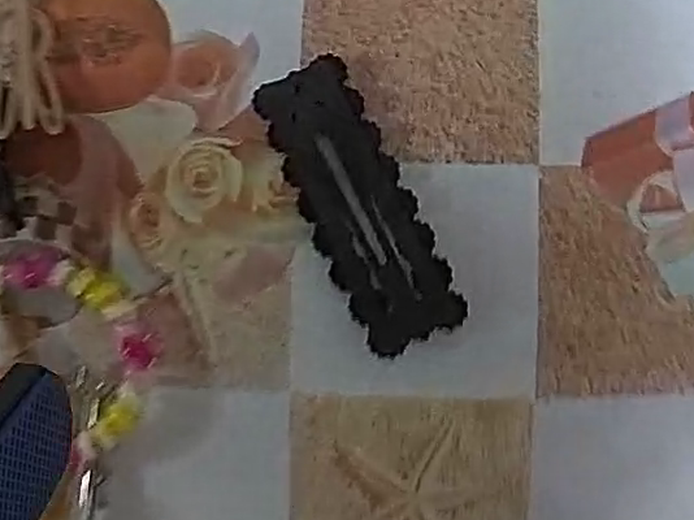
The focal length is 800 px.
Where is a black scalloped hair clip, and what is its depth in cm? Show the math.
Pixel: (372, 234)
Edges: (289, 76), (424, 337)
Span in the image = √((424 - 289)² + (337 - 76)²) = 294 px
Real span ≈ 7.8 cm
Distance = focal length · real span / span in the image = 800 · 7.8 / 294 = 21.2 cm
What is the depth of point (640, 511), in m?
0.203
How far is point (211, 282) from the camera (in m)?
0.214
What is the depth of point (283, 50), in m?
0.223
